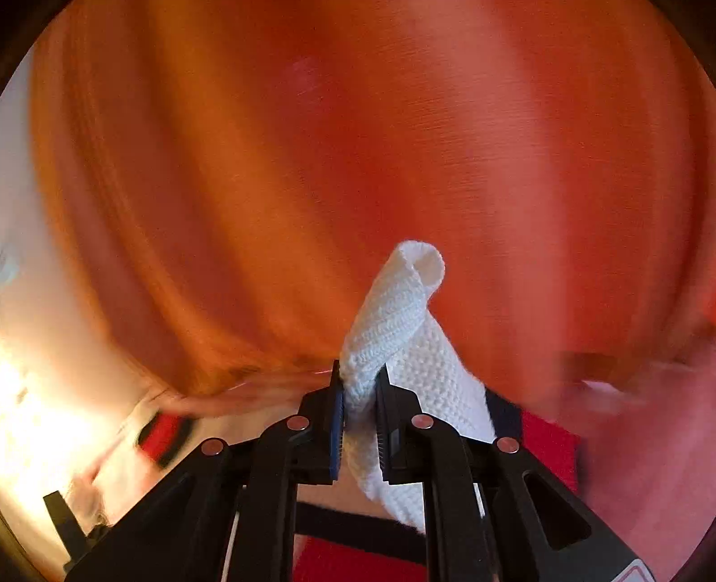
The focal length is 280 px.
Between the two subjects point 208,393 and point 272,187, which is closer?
point 272,187

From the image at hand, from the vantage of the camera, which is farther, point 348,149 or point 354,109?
point 348,149

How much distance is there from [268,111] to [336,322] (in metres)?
0.248

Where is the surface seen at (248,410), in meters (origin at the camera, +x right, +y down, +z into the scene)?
(-0.191, 0.206, 0.425)

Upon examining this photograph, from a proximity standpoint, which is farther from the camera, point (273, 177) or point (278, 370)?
point (278, 370)

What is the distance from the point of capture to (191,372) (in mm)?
490

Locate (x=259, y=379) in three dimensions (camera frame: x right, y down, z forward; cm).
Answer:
(-18.4, 16.4, 47.8)

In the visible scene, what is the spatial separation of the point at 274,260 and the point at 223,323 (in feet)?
0.551

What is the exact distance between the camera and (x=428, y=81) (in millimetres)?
149

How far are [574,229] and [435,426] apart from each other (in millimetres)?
219

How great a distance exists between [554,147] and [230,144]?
284mm

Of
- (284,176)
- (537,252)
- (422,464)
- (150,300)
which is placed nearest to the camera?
(422,464)

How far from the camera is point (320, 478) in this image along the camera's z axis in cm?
6.5

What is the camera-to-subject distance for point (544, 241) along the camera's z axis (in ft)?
0.628

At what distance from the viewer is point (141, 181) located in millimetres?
251

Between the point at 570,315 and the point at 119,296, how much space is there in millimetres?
636

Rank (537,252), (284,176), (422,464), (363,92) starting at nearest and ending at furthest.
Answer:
(422,464) < (363,92) < (537,252) < (284,176)

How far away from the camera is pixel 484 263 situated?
0.218 m

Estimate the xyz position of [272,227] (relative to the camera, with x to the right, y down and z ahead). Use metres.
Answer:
(-0.090, -0.068, 0.282)

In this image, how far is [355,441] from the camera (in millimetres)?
100

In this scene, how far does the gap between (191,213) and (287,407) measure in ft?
1.048

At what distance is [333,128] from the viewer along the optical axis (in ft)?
0.663

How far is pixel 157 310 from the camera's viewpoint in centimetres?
39.8
